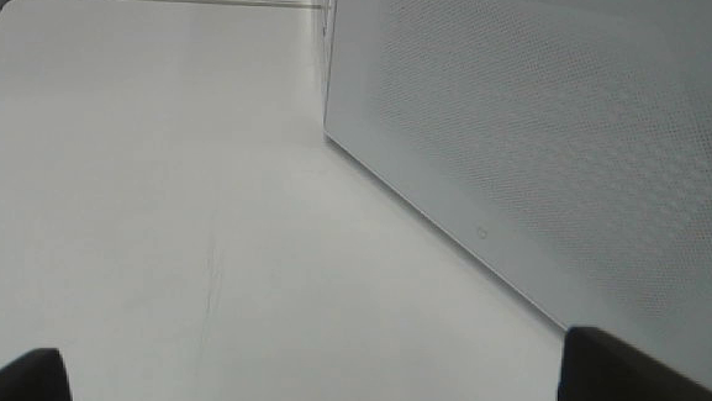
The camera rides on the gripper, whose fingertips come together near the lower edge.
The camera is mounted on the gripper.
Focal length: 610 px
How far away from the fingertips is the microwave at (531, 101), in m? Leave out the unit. 0.279
